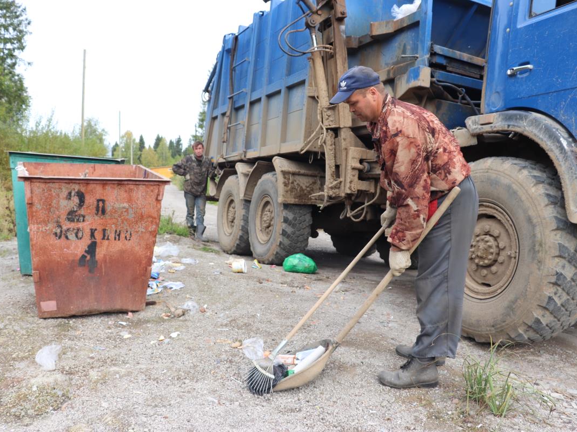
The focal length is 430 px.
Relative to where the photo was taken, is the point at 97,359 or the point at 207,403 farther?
the point at 97,359

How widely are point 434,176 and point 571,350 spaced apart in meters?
1.74

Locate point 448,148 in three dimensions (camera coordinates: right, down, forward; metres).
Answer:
(0.85, -0.36, 2.31)

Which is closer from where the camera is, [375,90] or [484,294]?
[375,90]

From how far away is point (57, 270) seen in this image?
10.0 feet

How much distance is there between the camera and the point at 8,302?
11.1ft

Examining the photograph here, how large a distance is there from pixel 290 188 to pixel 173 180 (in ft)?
89.5

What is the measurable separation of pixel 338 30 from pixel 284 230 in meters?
2.42

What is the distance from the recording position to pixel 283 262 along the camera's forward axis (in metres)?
5.73

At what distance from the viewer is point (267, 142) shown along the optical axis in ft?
19.8

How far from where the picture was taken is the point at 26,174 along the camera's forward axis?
2870 mm

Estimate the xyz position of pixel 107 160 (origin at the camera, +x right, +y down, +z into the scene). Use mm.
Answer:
(-1987, -610, 4691)

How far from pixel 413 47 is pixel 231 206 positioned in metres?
4.22

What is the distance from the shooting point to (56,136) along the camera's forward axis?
42.1 ft

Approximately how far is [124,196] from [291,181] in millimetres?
2595

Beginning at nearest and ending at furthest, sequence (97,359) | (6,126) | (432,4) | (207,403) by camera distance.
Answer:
1. (207,403)
2. (97,359)
3. (432,4)
4. (6,126)

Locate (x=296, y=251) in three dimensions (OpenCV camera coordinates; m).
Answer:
(0.10, 0.47, 5.67)

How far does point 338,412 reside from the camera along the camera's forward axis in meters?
2.09

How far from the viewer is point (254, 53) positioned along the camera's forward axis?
6.49m

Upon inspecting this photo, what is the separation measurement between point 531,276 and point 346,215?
2.36 metres

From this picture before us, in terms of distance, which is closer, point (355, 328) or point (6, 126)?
point (355, 328)

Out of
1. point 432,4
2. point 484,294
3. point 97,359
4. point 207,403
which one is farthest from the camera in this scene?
point 432,4

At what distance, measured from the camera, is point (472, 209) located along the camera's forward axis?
2.36 meters
